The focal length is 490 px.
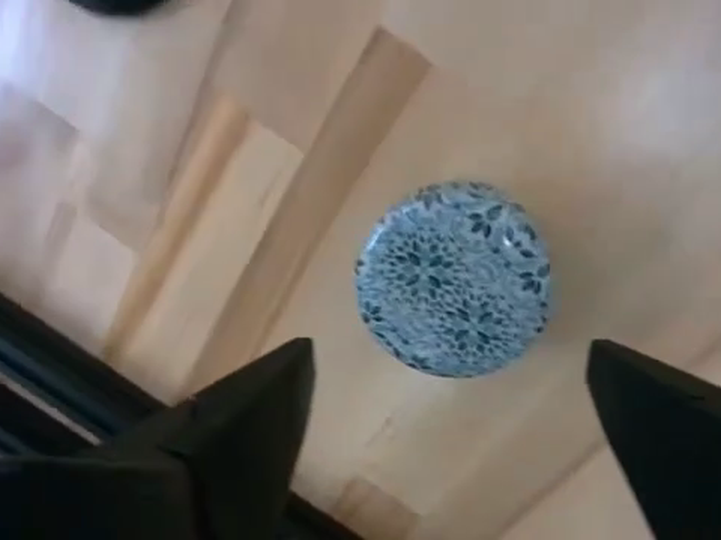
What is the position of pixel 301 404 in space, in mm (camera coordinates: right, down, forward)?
(-12, 27, 99)

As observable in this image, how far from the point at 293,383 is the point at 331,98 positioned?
0.118 metres

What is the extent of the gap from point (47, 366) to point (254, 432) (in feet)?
0.667

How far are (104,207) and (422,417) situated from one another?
0.163 m

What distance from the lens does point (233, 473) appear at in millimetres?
71

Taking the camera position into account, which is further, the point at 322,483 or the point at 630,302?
the point at 322,483

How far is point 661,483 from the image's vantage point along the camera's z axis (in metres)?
0.077

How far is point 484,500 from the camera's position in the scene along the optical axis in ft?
0.707

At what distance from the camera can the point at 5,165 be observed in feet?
0.738

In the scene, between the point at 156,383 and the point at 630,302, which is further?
the point at 156,383

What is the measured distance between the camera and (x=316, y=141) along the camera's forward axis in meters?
0.184

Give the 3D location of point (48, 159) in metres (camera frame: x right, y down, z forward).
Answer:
(-0.130, -0.046, 0.217)

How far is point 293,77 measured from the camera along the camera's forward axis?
0.179 metres

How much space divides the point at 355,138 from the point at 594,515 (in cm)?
18.9

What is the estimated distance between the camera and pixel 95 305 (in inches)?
9.31

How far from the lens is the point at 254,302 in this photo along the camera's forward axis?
0.696ft

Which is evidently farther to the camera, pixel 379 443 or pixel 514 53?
pixel 379 443

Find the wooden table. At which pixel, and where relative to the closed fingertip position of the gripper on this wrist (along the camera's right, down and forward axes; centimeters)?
(706,135), offset (9.0, -6.3, 3.8)
